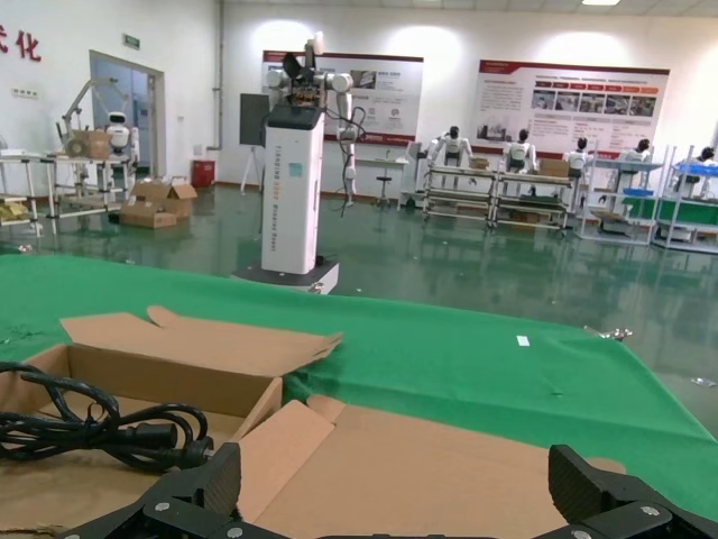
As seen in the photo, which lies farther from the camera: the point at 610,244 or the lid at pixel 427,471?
the point at 610,244

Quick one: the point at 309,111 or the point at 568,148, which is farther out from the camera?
the point at 568,148

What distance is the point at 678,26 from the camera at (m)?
5.69m

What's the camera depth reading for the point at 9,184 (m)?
4.36m

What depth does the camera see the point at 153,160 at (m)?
6.31m

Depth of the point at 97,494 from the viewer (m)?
0.34m

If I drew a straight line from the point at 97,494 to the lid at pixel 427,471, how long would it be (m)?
0.27m

